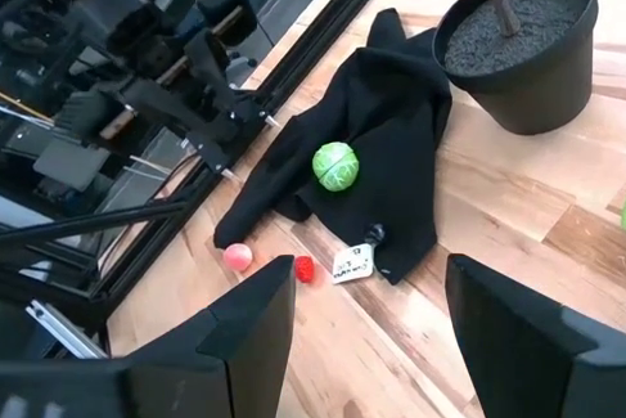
The black plant pot or the lime-green ball at (x=336, y=166), farther from camera?
(1) the lime-green ball
(2) the black plant pot
(1) the lime-green ball
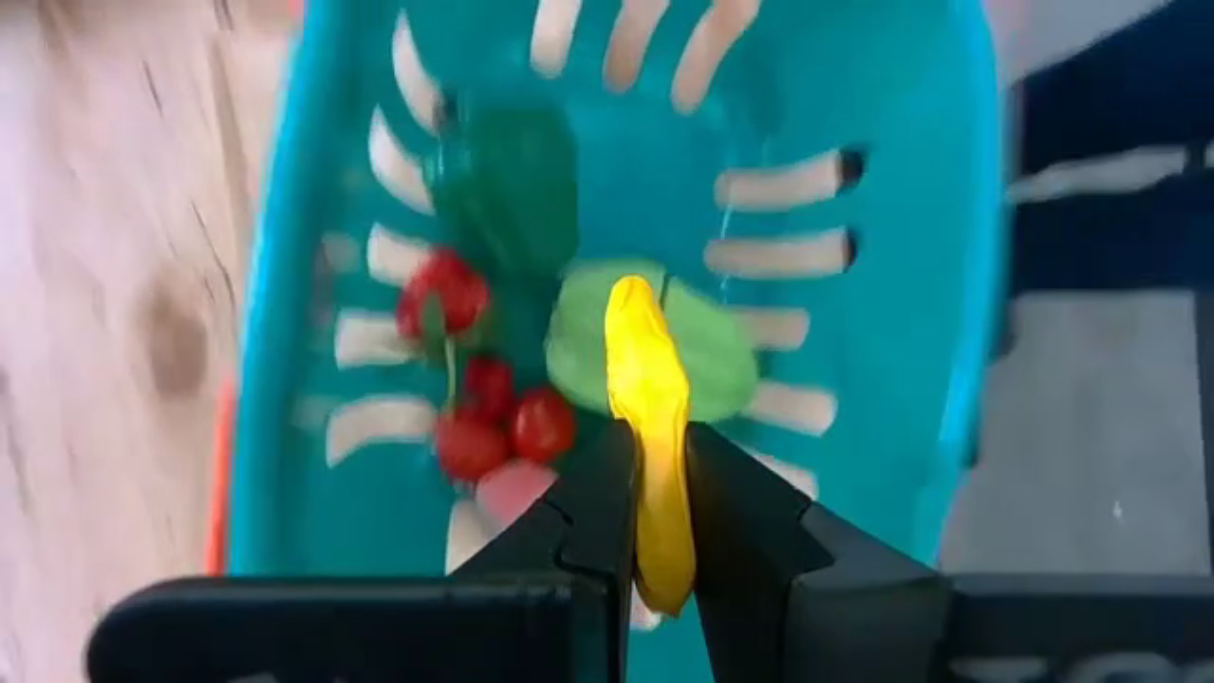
The yellow banana or the small red berry at (x=541, y=420), farther from camera?
(1) the small red berry
(2) the yellow banana
(1) the small red berry
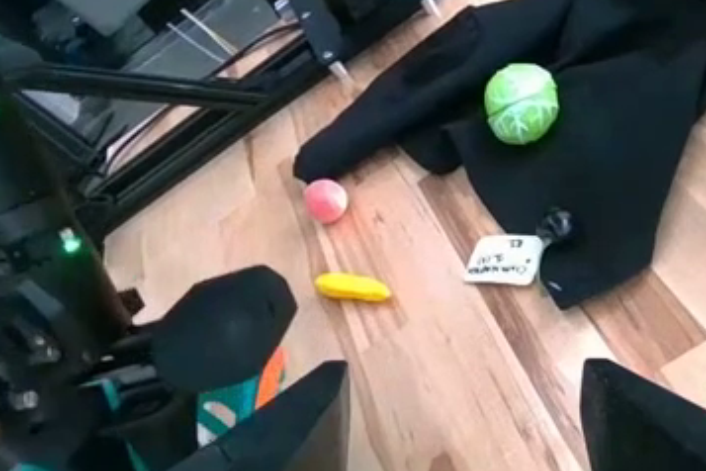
The pink ball at (x=325, y=192) or the lime-green ball at (x=523, y=95), farther from camera?
(1) the pink ball
(2) the lime-green ball
(1) the pink ball
